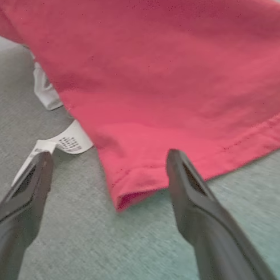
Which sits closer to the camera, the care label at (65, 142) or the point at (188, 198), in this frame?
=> The point at (188, 198) is nearer the lens.
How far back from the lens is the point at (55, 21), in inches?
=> It's roughly 7.1 in from the lens.
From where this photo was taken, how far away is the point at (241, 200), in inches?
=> Close to 5.6 in.
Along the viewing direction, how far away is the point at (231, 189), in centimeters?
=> I'd say 14.7 cm.
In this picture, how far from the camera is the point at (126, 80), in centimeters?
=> Roughly 18.8 cm.
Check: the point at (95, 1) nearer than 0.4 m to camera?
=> yep
